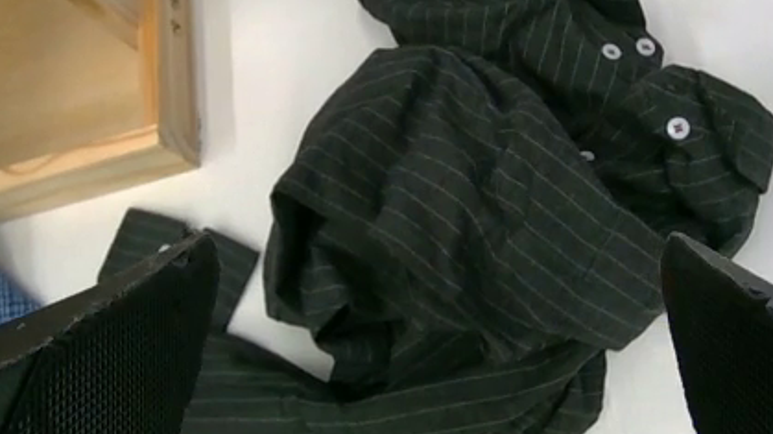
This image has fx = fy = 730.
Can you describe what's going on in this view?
A crumpled dark shirt with thin light stripes and pale buttons lies on a white surface. Part of a light wooden frame or box is at the upper left, and a bit of blue fabric shows at the left edge. Two black, textured gripper fingers reach in from the lower corners.

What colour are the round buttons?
White or pale grey

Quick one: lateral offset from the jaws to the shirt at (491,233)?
Probably 2.3 centimeters right.

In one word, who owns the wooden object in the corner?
Unknown

